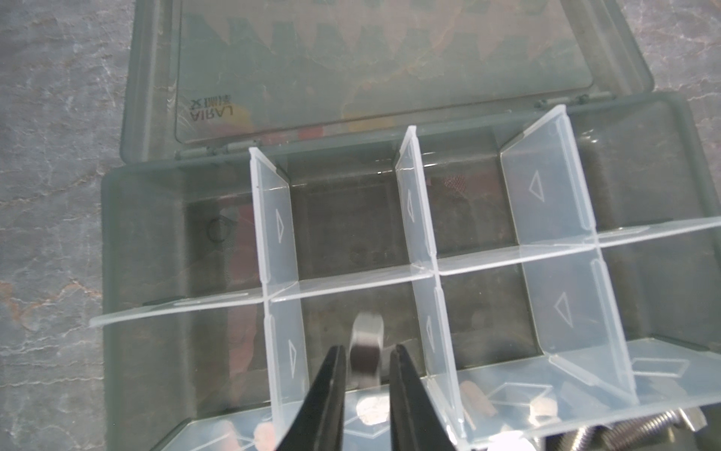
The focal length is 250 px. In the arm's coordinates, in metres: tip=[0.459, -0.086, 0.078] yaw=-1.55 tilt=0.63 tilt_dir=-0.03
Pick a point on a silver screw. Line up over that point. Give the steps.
Silver screw: pixel (629, 431)
Where the gripper would land: (358, 324)
Gap right in the image ~ 0.152 m
Gap up in the image ~ -0.053 m
Image right, in the arm's axes = (cos(yaw), sin(yaw)) = (cos(-1.55), sin(-1.55)) = (0.021, -1.000)
Image up, in the arm's axes = (-sin(yaw), cos(yaw)) = (1.000, 0.021)
Move = gap right * image right + gap up * image up = 0.152 * (0.021, -1.000) + (-0.053) * (1.000, 0.021) = (-0.050, -0.153) m
Target = tip + move = (0.459, -0.086) + (-0.050, -0.153) = (0.409, -0.239) m
Distance to move = sqrt((-0.050)**2 + (-0.153)**2) = 0.161 m
Lined up before the move (within 0.02 m)? 0.161 >= 0.02, so no
